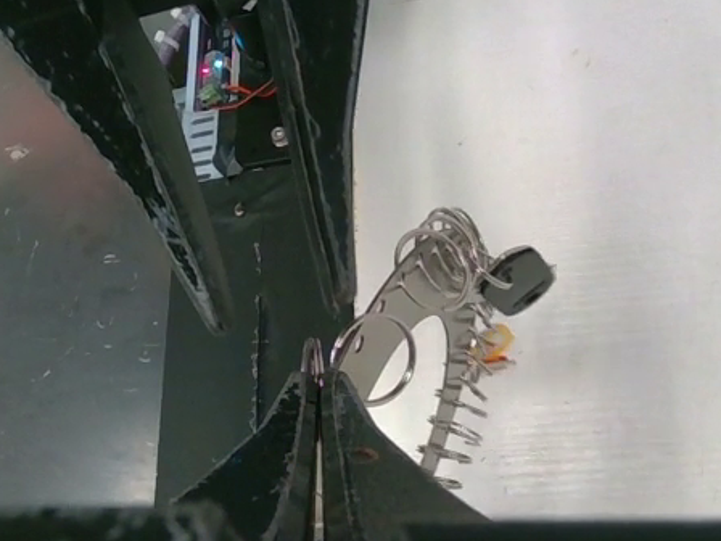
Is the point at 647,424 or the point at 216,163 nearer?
the point at 647,424

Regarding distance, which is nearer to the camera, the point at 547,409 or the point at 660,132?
the point at 547,409

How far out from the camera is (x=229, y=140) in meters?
0.478

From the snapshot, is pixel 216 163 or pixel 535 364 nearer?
pixel 535 364

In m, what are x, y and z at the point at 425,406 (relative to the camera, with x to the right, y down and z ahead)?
(0.035, 0.075, 0.380)

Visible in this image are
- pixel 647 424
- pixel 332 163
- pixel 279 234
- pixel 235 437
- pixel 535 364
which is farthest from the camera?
pixel 279 234

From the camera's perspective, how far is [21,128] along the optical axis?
21.52 inches

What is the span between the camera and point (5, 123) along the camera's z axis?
0.554 m

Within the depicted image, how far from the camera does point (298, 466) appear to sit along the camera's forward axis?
0.091 metres

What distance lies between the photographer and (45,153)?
529mm

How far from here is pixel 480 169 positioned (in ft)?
1.373

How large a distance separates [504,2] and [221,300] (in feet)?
1.206

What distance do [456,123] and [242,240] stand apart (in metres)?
0.154

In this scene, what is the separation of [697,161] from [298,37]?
324mm

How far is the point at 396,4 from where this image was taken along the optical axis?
0.476m

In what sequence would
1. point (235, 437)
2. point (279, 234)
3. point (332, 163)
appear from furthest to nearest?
point (279, 234)
point (235, 437)
point (332, 163)

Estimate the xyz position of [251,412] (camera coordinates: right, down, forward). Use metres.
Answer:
(-0.066, 0.085, 0.410)

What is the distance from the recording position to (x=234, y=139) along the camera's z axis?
0.477 m

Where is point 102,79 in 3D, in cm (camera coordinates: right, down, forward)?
(-4.5, -3.3, 12.0)

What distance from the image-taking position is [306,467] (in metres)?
0.092

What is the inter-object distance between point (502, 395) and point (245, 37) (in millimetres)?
291

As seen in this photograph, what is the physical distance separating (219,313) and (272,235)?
0.295 metres

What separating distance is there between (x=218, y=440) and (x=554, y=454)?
0.194 meters
